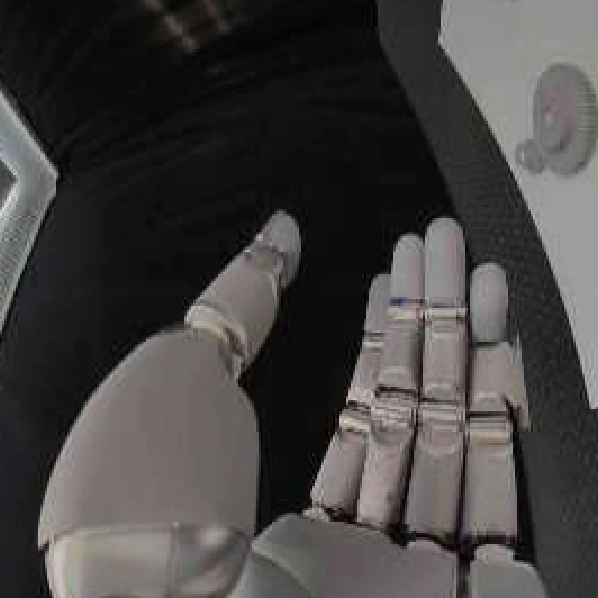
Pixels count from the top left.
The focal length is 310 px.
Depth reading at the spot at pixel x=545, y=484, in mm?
219
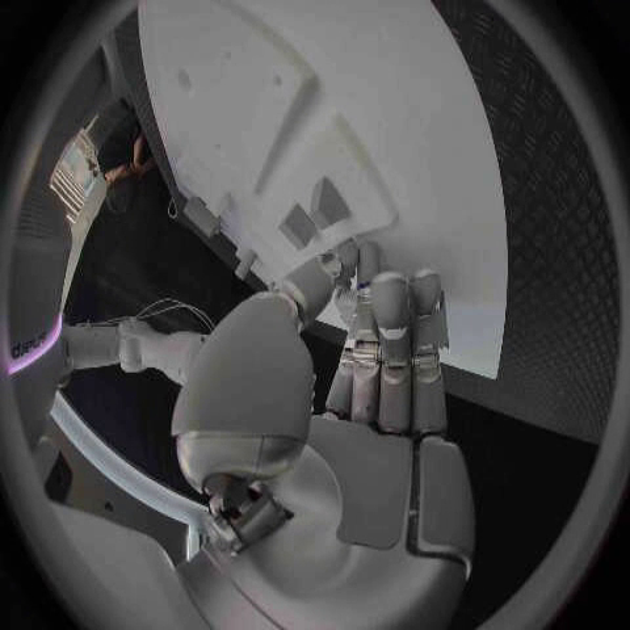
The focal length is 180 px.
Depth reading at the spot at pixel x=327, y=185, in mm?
85
